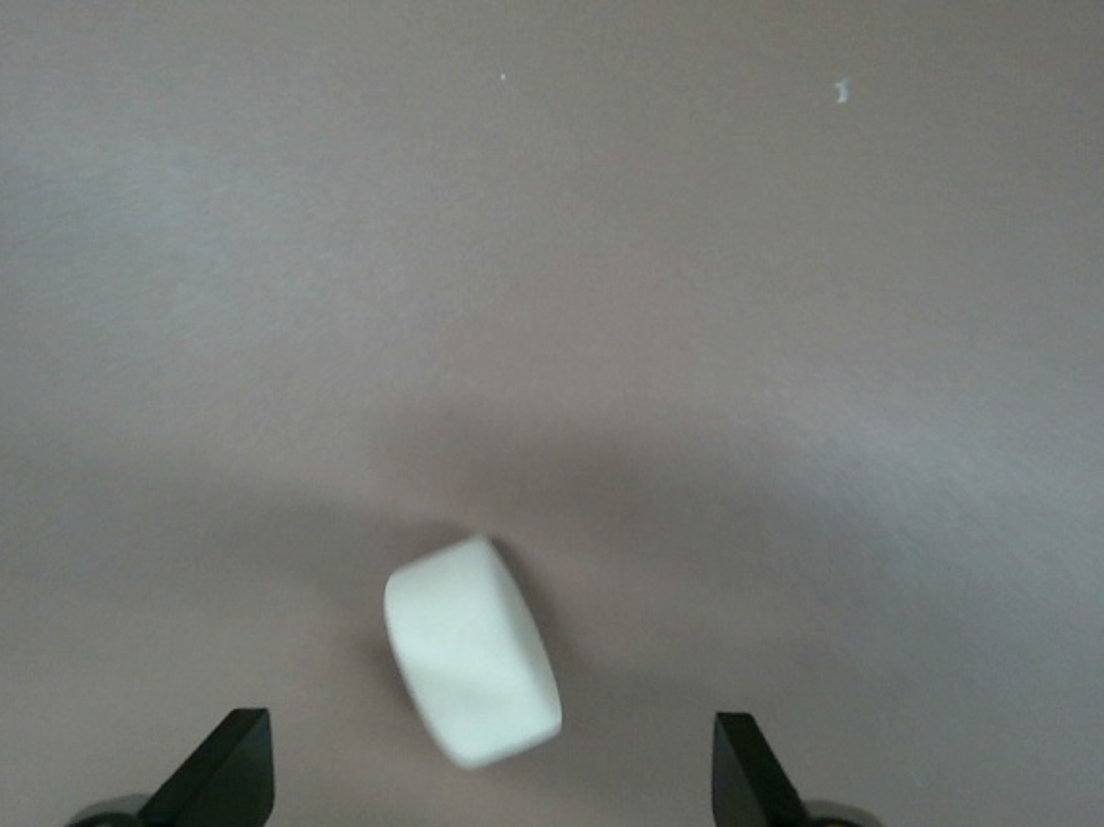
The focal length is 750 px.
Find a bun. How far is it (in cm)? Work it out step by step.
Position in the image: (473, 649)
Edges: (428, 556), (513, 754)
Apparent span = sqrt((513 - 428)**2 + (754 - 556)**2) = 215 px
True span ~ 6.2 cm
Distance from the camera = focal length * true span / apparent span = 750 * 6.2 / 215 = 21.6 cm
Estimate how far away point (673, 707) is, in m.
0.246
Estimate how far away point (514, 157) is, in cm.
22.1
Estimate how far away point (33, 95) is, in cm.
21.0
